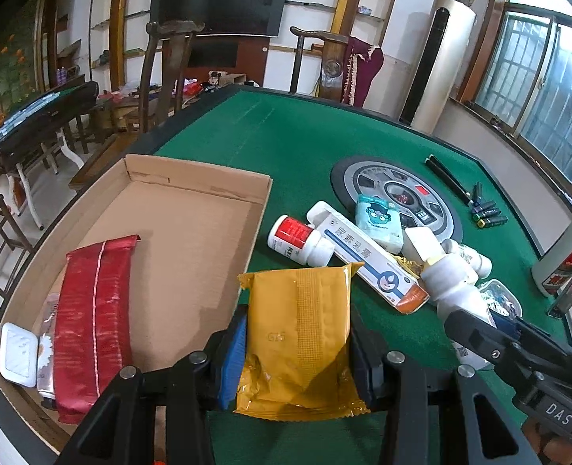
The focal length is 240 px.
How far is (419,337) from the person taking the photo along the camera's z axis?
0.185 m

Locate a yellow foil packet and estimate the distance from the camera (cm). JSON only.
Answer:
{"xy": [297, 337], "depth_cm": 9.5}

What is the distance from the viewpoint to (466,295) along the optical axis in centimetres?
11.3

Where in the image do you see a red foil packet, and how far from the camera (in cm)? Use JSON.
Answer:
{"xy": [93, 321], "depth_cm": 12.7}

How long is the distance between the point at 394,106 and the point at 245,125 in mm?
2200

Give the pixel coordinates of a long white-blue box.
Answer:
(368, 257)

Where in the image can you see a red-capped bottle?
[565, 256]

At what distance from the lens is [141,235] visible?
0.218 m

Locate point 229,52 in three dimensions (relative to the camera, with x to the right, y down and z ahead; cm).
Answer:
(-53.5, -165.5, 173.7)

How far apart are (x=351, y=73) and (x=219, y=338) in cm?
130.4

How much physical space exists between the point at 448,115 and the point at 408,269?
215.6 cm

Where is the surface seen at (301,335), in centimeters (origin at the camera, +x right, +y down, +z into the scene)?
(0.6, 4.3, 9.5)

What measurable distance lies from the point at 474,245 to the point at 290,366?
1.173ft

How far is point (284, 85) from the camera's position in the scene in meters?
1.991

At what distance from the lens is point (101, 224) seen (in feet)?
0.720

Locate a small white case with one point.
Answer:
[18, 355]

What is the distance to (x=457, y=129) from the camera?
4.884ft

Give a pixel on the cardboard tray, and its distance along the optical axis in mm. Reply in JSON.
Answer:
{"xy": [203, 186], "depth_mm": 268}

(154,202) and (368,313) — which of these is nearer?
(368,313)

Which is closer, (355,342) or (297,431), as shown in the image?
(355,342)

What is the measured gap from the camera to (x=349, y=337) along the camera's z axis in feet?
0.302

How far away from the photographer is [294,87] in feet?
3.341

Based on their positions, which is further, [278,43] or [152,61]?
[278,43]
